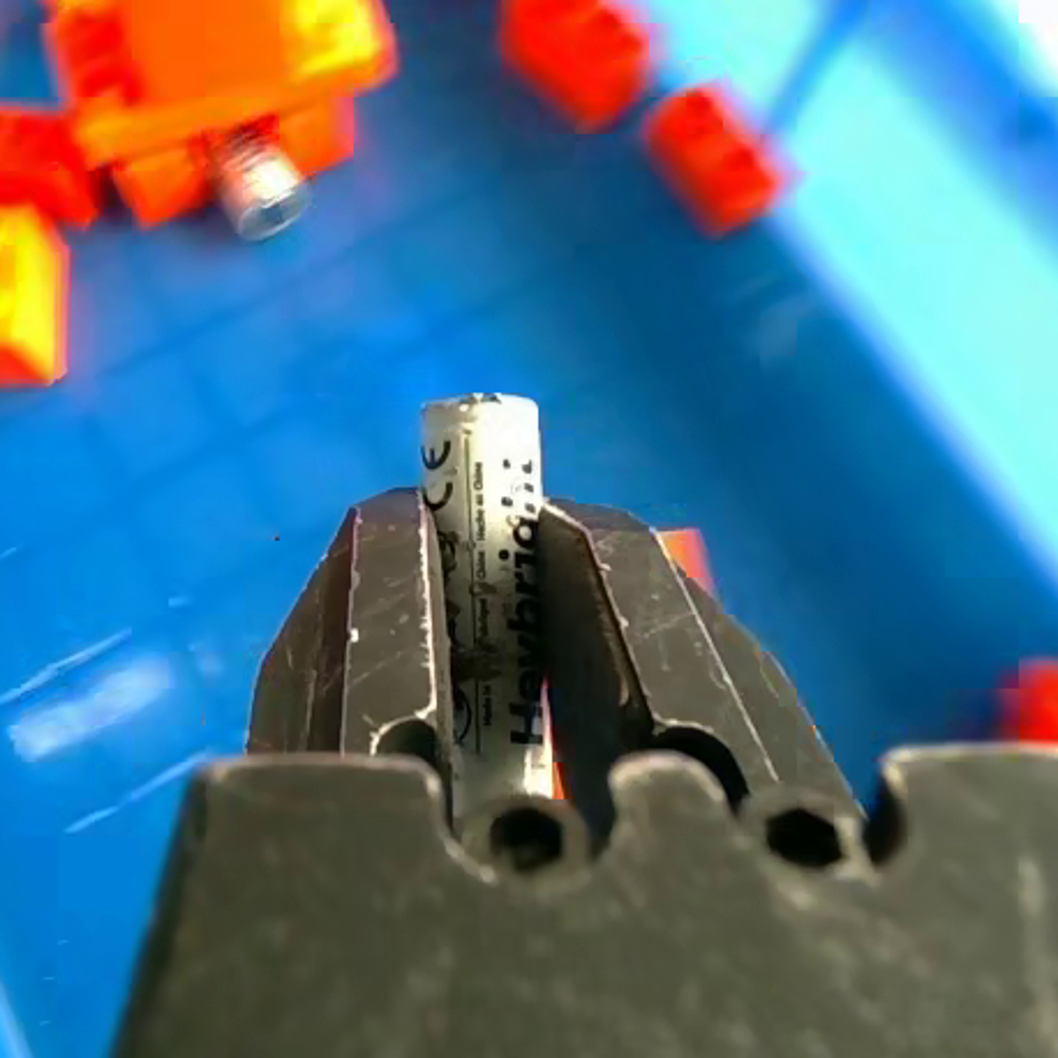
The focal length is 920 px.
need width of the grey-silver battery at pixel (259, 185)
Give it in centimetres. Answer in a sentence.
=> The width of the grey-silver battery at pixel (259, 185) is 1.7 centimeters.
